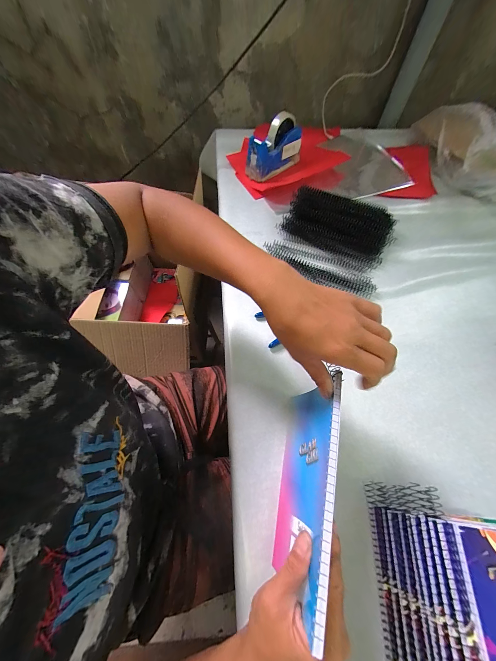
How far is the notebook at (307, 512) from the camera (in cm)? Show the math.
Endpoints: (331, 367), (311, 654)
Physical span ≈ 31.3 cm
Apparent span = √((331 − 311)² + (654 − 367)²) = 288 px
Focal length ≈ 240 px
Distance from the camera = focal length × physical span ÷ apparent span = 240 × 31.3 ÷ 288 = 26.1 cm
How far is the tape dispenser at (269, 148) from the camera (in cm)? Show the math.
Endpoints: (280, 111), (280, 173)
Physical span ≈ 15.7 cm
Apparent span = 173 − 111 = 62 px
Distance from the camera = focal length × physical span ÷ apparent span = 240 × 15.7 ÷ 62 = 60.8 cm
